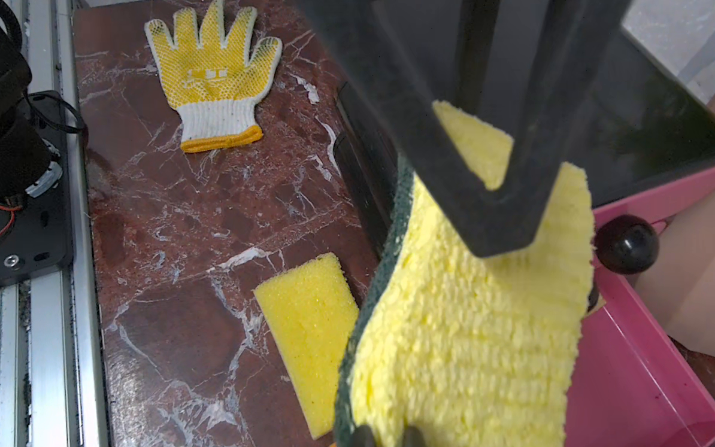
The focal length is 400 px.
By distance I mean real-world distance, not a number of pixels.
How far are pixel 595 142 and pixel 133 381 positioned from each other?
0.34m

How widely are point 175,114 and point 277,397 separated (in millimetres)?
297

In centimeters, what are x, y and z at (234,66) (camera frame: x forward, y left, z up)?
(47.6, 14.1, 17.1)

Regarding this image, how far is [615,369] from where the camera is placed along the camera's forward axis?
1.038ft

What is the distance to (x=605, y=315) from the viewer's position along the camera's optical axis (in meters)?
0.34

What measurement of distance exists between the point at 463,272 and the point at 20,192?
0.40m

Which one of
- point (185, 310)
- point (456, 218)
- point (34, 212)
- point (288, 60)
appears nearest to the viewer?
point (456, 218)

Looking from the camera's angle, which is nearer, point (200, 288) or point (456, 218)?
point (456, 218)

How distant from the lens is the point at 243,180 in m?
0.40

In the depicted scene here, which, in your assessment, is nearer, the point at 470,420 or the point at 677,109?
the point at 470,420

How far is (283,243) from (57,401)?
0.616 feet

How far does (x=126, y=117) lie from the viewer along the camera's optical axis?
1.432ft

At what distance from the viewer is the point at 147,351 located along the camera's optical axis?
1.052 feet

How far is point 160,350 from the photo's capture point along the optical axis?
32.1cm

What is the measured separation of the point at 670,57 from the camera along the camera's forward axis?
0.55m

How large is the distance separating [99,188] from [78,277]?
0.09 m

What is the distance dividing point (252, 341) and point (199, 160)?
0.18m

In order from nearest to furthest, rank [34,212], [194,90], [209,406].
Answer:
1. [209,406]
2. [34,212]
3. [194,90]

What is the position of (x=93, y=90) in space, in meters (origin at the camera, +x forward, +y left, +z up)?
(0.452, 0.283, 0.134)

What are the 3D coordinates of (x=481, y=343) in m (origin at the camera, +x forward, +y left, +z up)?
(0.109, -0.034, -0.030)

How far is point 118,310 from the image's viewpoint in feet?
1.10

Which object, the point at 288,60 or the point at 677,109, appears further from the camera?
the point at 288,60

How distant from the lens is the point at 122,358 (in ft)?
1.04
